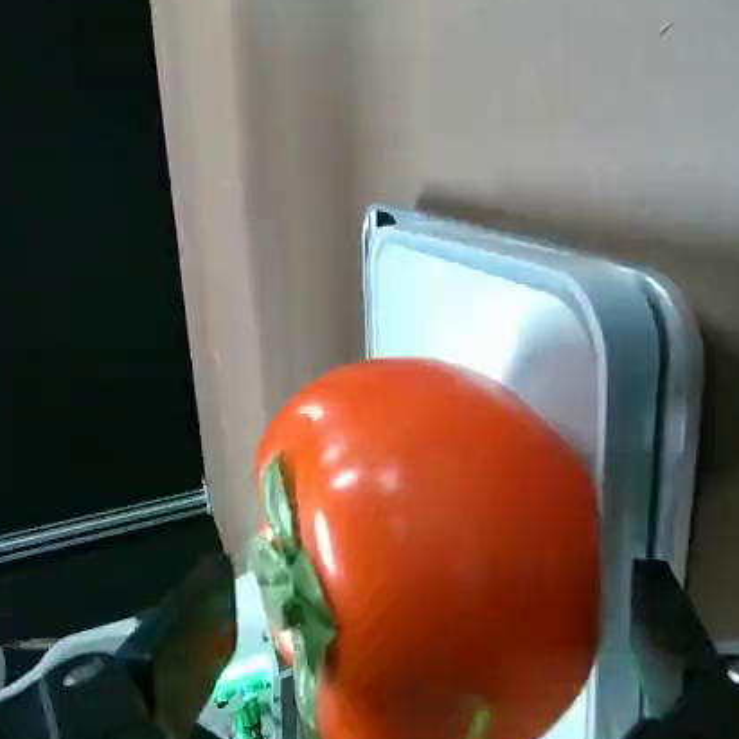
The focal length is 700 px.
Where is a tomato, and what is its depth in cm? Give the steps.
Pixel: (443, 504)
Edge pixels: (310, 555), (599, 555)
Apparent size = 599 - 310 = 289 px
True size ~ 5.7 cm
Distance = focal length * true size / apparent size = 700 * 5.7 / 289 = 13.8 cm
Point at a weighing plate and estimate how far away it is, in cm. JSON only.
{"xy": [590, 337], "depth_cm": 15.0}
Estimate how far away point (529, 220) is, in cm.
22.8
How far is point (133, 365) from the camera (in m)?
1.296
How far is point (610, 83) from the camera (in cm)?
18.5
